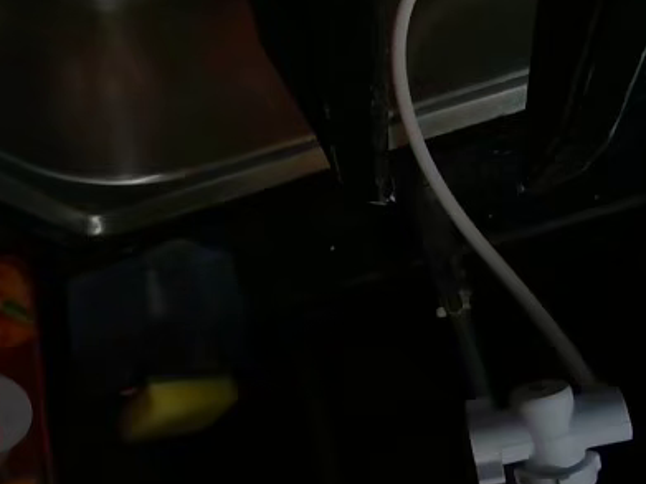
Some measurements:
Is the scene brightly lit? No, the scene is very dark.
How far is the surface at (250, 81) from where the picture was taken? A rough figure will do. 524 mm
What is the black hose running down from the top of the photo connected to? The hose is white, and it leads to a white fitting.
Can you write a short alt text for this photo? A dim view of a shiny metal edge, a pale hose with a plastic fitting, and a yellow block on a dark surface.
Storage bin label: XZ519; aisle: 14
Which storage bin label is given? The storage bin label is XZ519.
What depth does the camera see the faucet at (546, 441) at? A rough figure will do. 313 mm
